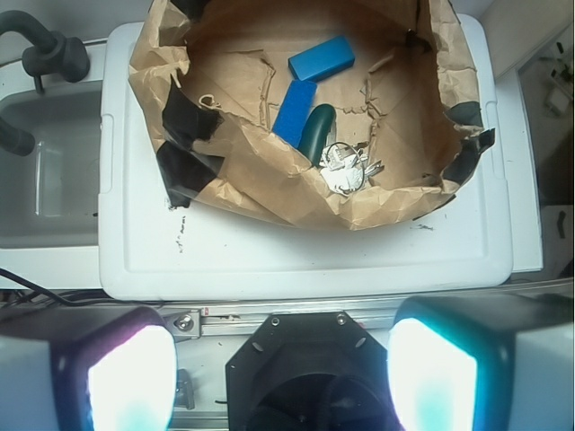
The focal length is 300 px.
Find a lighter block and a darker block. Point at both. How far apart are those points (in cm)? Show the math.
Lighter block: at (322, 58), depth ≈ 29.1 cm
Darker block: at (295, 111), depth ≈ 28.1 cm
Offset in the image plane ≈ 6.5 cm
Depth offset = 29.1 - 28.1 = 1.0 cm
Straight-line distance = √(offset in the image plane² + depth offset²) = √(6.5² + 1.0²) = 6.6 cm
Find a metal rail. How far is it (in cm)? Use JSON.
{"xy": [360, 309], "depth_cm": 28.3}
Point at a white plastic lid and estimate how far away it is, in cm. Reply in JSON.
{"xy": [296, 256], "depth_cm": 28.3}
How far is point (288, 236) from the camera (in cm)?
28.4
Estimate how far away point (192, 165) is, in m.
0.224
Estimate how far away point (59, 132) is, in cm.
31.5
